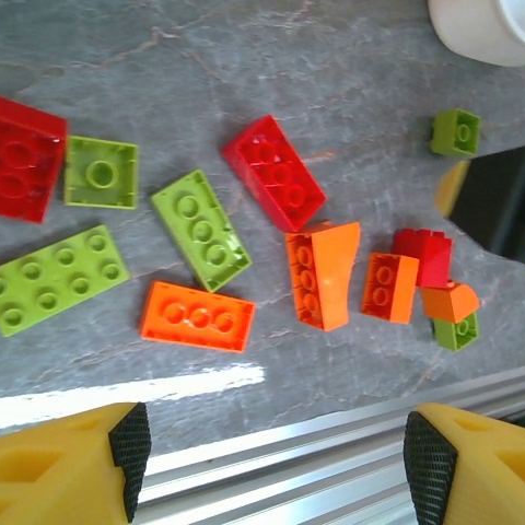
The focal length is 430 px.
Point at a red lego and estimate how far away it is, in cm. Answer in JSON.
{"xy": [20, 139], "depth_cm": 17.9}
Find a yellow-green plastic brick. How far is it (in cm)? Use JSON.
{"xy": [22, 292], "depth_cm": 20.0}
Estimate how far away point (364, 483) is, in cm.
35.4
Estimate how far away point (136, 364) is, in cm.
24.2
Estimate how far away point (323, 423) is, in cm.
32.2
